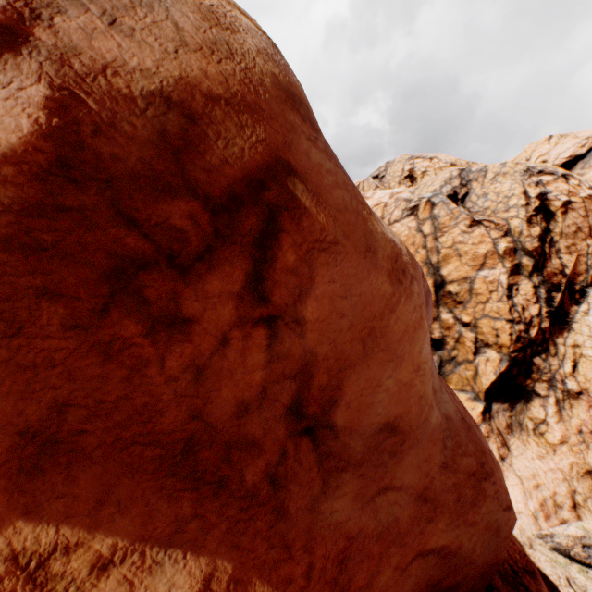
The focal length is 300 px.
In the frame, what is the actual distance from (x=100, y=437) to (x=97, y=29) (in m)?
3.39

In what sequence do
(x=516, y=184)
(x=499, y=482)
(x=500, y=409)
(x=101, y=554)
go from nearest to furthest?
(x=101, y=554)
(x=499, y=482)
(x=500, y=409)
(x=516, y=184)

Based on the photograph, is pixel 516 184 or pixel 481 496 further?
pixel 516 184

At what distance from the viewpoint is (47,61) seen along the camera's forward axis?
2217mm

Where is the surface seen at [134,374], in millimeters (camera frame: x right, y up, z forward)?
(-1419, -687, 2602)

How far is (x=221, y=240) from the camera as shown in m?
2.73

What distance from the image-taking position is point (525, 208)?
20297 millimetres

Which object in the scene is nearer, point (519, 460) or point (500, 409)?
point (519, 460)

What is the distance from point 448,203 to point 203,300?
2389cm

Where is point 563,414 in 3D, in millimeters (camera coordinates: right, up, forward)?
(16624, -7379, 18375)

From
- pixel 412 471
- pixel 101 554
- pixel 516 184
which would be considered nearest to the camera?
pixel 101 554

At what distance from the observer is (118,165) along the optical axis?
2.35 meters

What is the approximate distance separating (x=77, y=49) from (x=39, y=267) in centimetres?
172

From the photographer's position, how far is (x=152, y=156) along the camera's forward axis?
8.04 feet

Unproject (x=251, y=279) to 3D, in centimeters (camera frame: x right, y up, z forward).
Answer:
(-44, 16, 291)

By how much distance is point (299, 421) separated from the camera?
11.5 ft

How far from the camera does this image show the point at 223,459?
298 centimetres

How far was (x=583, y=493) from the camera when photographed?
16.4 meters

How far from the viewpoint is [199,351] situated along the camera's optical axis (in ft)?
9.16

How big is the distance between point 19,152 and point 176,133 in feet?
3.61

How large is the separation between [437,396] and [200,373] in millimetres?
4780

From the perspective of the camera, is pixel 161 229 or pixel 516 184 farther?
pixel 516 184

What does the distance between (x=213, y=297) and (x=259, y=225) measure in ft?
2.71
